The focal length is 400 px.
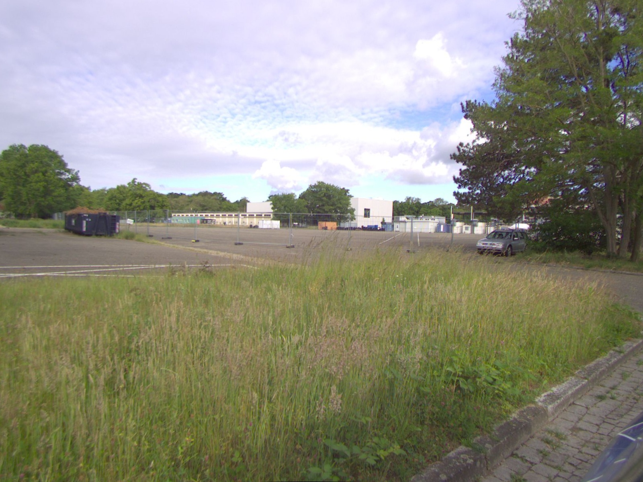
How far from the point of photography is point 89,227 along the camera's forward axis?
90.4 ft

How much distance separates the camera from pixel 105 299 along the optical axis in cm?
467

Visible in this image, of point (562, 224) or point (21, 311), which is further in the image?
point (562, 224)

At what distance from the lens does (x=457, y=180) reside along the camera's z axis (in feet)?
96.2

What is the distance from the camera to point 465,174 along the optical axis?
27074 mm

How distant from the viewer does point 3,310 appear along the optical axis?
4.37 metres

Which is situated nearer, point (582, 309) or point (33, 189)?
point (582, 309)

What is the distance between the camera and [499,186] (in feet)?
87.3

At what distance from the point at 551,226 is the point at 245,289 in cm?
1873

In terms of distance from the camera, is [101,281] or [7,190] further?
[7,190]

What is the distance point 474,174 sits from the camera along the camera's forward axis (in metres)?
26.3

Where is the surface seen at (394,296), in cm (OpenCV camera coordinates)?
(117, 85, 641)

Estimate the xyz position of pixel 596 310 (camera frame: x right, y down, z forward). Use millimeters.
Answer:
(4150, 1009, 6161)

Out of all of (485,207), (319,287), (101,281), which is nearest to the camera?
(319,287)

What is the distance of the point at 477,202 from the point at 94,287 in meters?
25.0

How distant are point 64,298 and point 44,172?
73.1 meters

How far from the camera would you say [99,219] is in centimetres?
2788

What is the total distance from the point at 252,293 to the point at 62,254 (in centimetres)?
1028

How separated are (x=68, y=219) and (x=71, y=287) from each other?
1172 inches

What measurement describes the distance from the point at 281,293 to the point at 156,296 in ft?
5.64

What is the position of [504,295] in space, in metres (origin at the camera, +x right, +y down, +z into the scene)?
(2.31, 0.66, 5.11)

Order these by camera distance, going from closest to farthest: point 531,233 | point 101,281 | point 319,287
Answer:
point 319,287
point 101,281
point 531,233

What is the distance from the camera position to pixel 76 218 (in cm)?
2849
